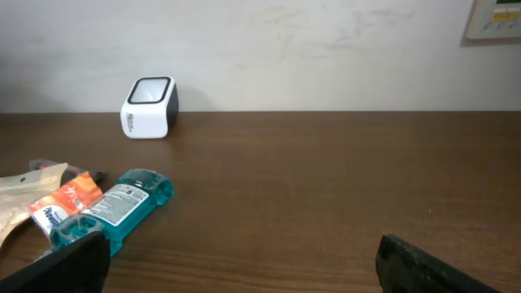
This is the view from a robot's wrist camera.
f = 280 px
Prompt: If the orange-and-yellow packet at (67, 200) were removed, would the number of items to the right of the gripper, from the camera's view, go down?
Response: no

Prompt: In the camera's view, would moving the gripper a little to the right bring it sideways nearer to the orange-and-yellow packet at (67, 200)?
Response: no

